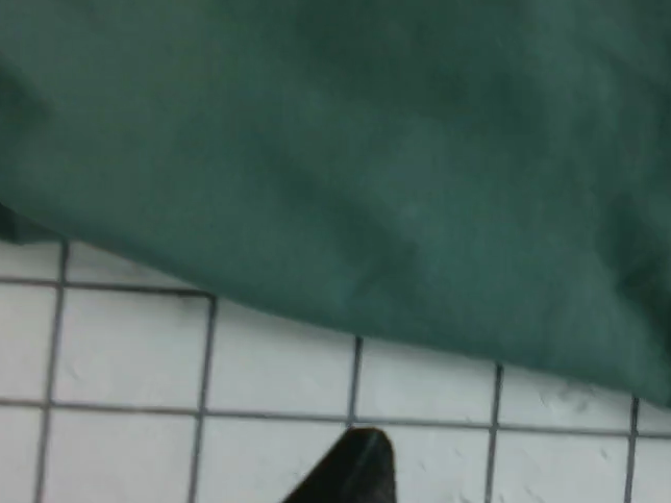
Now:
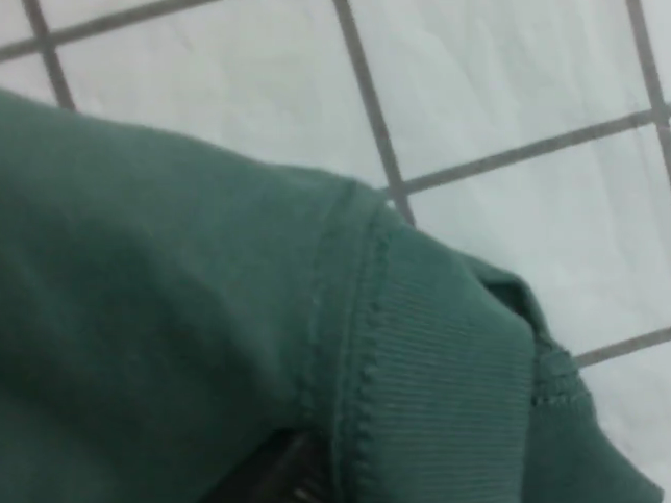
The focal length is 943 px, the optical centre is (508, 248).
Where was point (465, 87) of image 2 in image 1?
out of view
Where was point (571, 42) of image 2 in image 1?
out of view
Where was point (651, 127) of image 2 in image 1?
out of view
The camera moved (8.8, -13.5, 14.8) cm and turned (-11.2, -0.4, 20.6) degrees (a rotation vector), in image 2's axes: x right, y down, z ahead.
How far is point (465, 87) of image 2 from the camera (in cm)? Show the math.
Same point in image 1: out of view, so can't triangulate
Estimated depth ≈ 16.4 cm
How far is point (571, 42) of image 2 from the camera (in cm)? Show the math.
Same point in image 1: out of view, so can't triangulate
Estimated depth ≈ 16.5 cm
